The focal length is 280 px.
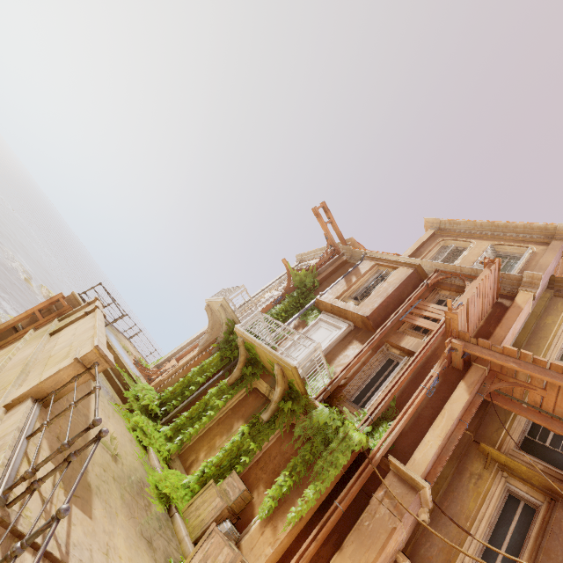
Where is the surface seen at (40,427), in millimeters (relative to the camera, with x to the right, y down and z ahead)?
(-3292, 1997, 3838)

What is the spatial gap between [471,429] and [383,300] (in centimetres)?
506

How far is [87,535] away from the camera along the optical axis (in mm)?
3693

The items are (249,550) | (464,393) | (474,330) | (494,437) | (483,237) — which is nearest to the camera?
(249,550)

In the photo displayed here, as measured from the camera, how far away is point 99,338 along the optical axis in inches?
240

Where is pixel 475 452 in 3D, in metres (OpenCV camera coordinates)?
(5.66, 4.99, 8.21)

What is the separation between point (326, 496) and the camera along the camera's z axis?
700cm

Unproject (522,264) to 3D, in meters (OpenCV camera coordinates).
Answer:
(9.90, -0.71, 11.58)

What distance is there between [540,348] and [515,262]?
3.97 m

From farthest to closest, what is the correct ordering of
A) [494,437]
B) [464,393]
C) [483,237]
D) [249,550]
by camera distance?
[483,237]
[494,437]
[464,393]
[249,550]

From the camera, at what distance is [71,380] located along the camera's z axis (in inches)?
192

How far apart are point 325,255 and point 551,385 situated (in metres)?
10.6

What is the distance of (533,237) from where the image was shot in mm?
12281

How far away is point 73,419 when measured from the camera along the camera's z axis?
556cm

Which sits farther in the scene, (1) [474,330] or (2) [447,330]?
(1) [474,330]

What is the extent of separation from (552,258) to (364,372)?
28.4ft

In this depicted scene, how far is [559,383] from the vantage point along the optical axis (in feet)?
22.0

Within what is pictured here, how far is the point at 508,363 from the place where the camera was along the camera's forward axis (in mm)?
7441

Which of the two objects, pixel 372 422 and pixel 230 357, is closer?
pixel 372 422

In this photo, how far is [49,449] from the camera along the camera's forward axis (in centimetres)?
421

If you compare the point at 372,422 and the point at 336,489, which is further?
the point at 372,422

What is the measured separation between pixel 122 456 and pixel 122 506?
177cm

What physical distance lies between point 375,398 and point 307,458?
9.54ft
